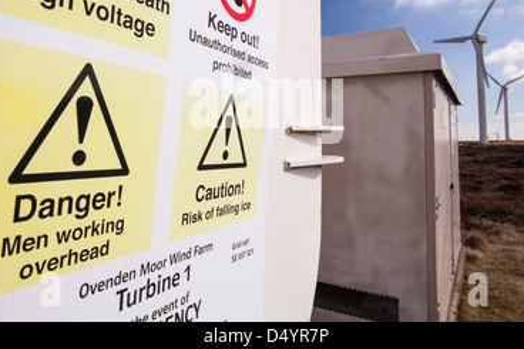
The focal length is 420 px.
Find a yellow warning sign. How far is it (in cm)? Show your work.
Position in the image: (215, 165)
Edge pixels: (202, 232), (228, 94)
Apparent size = √((228 − 202)² + (232 − 94)²) = 140 px
Physical size ≈ 21.4 cm
Depth = focal length × physical size / apparent size = 420 × 21.4 / 140 = 64.2 cm
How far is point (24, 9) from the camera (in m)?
0.419
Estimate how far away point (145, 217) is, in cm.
53.0
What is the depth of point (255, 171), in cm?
73.0
